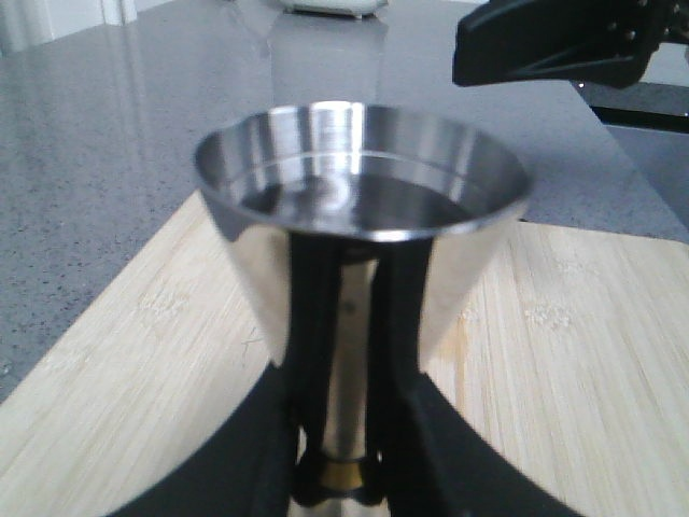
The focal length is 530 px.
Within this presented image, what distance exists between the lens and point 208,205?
0.07 metres

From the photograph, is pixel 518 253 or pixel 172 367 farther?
pixel 518 253

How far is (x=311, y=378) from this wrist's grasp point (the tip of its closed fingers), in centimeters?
3.6

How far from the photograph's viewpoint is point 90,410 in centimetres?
17.1

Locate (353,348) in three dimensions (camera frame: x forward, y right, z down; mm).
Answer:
(74, 1, 15)

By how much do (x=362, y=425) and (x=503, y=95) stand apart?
553 millimetres

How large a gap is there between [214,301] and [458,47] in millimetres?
136

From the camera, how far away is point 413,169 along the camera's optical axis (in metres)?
0.10

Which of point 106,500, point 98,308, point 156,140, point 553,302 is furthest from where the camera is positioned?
point 156,140

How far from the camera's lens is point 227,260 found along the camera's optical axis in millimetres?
249

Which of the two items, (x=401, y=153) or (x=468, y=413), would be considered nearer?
(x=401, y=153)

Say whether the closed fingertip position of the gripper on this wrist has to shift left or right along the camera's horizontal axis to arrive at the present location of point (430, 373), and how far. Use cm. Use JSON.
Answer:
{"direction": "right", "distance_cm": 3.2}

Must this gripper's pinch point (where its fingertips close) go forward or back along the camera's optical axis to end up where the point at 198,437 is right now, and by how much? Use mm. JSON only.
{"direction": "forward", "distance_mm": 49}

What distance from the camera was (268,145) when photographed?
8.9 cm

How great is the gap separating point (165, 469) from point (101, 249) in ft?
0.52

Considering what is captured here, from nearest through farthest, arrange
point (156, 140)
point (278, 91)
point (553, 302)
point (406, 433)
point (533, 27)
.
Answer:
1. point (406, 433)
2. point (533, 27)
3. point (553, 302)
4. point (156, 140)
5. point (278, 91)

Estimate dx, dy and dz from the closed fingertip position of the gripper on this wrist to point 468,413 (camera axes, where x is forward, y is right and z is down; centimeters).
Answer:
(6.6, 4.3, 2.7)

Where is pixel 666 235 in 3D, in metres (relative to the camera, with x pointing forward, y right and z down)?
(0.339, 0.203, -0.001)

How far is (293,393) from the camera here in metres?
0.09

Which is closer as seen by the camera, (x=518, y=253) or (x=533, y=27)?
(x=533, y=27)

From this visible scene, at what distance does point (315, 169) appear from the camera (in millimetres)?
94

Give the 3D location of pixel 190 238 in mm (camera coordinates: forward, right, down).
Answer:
(262, -76, 1)

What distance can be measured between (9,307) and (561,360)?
0.769 ft

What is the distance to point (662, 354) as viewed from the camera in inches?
8.47

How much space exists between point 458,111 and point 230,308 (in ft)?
1.23

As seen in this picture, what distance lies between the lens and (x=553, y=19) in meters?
0.17
